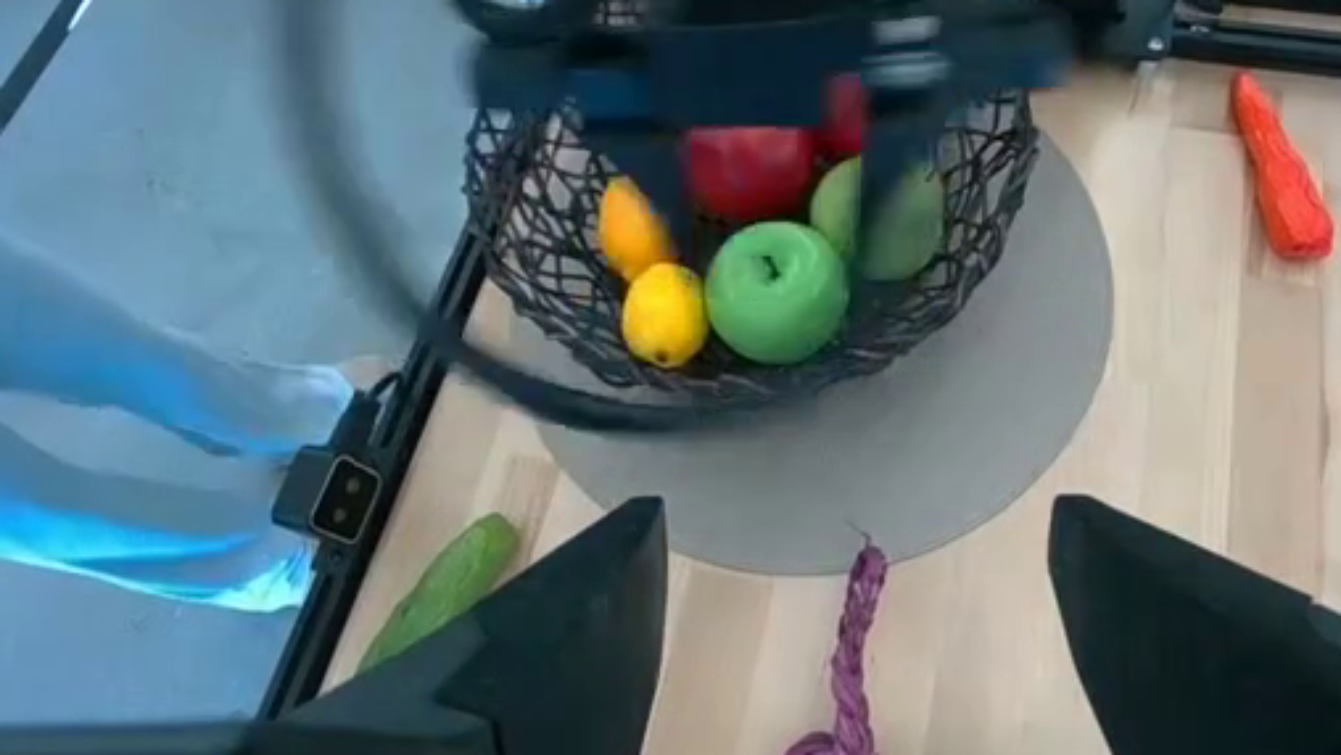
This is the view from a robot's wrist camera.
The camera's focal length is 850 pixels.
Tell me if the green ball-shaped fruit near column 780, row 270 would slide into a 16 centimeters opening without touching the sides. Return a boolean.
true
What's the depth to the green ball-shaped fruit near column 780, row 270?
~45.9 centimeters
